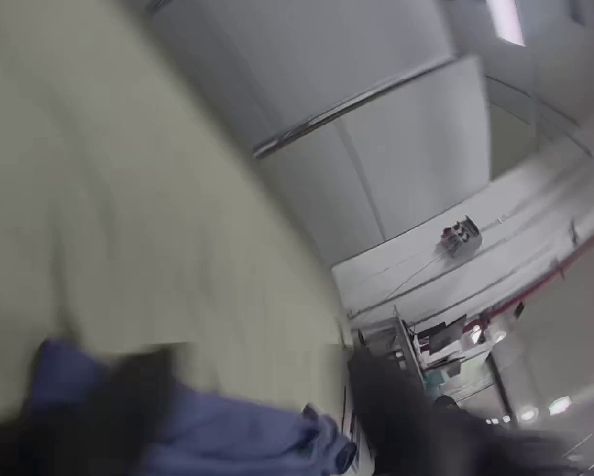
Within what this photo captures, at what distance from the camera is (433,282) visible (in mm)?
2632

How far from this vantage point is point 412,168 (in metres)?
1.776

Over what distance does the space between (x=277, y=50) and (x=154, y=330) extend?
4.598 ft

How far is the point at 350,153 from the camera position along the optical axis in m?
1.644

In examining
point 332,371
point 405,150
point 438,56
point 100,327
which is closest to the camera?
point 100,327

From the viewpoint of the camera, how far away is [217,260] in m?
0.370

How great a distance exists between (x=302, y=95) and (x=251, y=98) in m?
0.277

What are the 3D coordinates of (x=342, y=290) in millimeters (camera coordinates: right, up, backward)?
(480, -549, -2815)

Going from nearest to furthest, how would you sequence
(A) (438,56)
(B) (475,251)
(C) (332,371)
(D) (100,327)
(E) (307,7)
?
(D) (100,327) < (C) (332,371) < (E) (307,7) < (A) (438,56) < (B) (475,251)

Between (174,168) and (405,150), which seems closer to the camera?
(174,168)

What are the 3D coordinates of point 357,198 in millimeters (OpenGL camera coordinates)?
(442, 277, -1922)

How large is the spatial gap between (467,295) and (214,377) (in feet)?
10.112

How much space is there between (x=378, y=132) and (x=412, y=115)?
0.829 ft

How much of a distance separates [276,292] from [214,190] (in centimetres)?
25.6

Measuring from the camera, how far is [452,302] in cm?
263.5

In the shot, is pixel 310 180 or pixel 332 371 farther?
pixel 310 180

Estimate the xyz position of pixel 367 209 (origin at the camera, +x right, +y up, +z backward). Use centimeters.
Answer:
(52.8, 20.6, -200.2)

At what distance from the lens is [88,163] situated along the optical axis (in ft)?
0.609

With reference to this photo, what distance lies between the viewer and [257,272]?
50.2 cm

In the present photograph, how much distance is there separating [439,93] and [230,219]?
1611mm

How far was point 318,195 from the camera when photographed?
6.095 ft

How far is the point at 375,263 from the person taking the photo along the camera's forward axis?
2.877 meters

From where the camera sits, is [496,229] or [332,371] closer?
[332,371]
